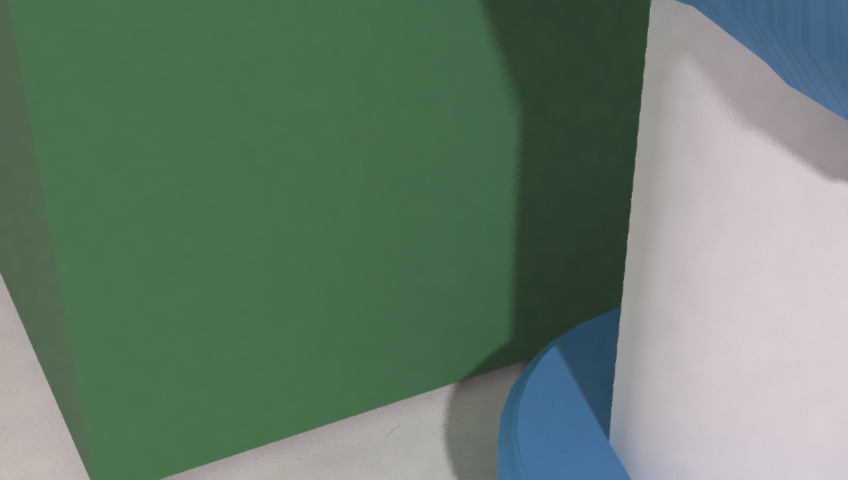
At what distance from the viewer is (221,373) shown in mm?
327

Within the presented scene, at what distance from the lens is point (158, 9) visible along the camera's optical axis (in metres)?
0.273

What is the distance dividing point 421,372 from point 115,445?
80 mm

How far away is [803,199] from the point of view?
0.754 feet

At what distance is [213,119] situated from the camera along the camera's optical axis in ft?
0.956

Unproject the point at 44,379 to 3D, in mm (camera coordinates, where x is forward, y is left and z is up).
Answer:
(371, 102, -37)

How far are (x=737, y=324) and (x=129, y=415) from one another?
0.480 feet

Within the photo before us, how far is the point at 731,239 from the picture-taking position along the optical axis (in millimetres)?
240

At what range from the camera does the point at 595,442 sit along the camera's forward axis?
11.76 inches

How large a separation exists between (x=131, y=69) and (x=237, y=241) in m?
0.051

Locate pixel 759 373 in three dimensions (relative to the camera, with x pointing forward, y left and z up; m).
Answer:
(0.252, -0.061, -0.024)

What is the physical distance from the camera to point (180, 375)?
32.2 centimetres

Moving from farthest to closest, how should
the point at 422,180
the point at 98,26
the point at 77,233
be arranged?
the point at 422,180
the point at 77,233
the point at 98,26

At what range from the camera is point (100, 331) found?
305 millimetres

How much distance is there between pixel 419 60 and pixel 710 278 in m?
0.093

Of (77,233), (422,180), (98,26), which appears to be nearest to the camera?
(98,26)

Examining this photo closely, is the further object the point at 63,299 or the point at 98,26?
the point at 63,299

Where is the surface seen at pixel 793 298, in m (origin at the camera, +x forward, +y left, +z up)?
(0.241, -0.064, -0.010)

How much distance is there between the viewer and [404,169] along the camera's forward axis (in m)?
0.321

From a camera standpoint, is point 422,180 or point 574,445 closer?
point 574,445

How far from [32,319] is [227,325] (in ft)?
0.226

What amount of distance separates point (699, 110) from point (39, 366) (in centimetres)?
21.4
